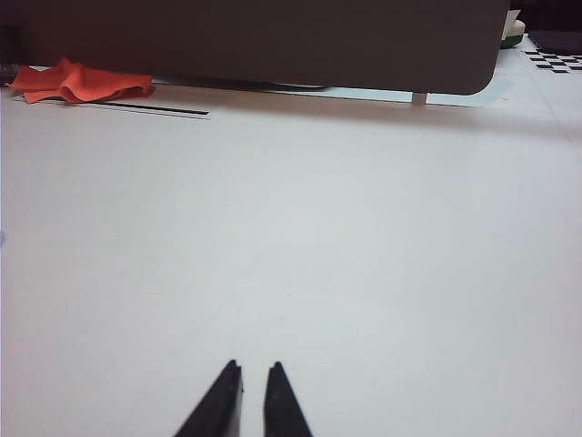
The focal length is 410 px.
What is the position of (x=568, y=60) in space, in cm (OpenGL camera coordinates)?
(61.5, 35.3, -93.3)

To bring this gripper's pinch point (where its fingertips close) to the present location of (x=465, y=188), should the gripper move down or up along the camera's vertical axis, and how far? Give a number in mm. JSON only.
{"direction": "up", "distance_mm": 69}

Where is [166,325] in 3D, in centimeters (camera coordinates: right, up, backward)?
(-9.1, -7.6, -29.2)

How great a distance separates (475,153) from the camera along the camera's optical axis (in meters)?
0.525

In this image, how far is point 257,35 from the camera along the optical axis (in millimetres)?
697

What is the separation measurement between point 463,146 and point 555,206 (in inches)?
6.20

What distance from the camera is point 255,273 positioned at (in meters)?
0.337

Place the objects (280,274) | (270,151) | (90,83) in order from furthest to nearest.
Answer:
1. (90,83)
2. (270,151)
3. (280,274)

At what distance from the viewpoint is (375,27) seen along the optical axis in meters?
0.637

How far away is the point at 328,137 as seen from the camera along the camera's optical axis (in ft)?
1.890

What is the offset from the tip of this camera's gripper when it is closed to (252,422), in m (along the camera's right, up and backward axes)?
(-0.015, -0.077, -0.135)

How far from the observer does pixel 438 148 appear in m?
0.538

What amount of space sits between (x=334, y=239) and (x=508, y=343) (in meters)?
0.158

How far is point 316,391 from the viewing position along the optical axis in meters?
0.247

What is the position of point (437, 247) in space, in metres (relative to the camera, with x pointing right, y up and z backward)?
(0.124, -0.026, -0.363)

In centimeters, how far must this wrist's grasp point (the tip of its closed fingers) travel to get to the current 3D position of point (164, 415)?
17.2

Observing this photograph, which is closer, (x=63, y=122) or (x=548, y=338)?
(x=548, y=338)

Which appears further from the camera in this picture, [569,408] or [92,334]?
[92,334]

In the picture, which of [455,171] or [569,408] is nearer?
[569,408]

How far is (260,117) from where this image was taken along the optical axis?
2.126ft

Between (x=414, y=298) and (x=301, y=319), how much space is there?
3.44 inches

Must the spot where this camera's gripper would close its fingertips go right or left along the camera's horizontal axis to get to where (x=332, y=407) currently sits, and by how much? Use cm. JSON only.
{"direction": "right", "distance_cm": 3.0}

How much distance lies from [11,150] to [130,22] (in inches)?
13.41

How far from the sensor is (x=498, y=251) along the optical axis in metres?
0.357

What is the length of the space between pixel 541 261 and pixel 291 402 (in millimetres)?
333

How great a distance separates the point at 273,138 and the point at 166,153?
0.143m

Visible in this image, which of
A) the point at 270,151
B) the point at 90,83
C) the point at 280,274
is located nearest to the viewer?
the point at 280,274
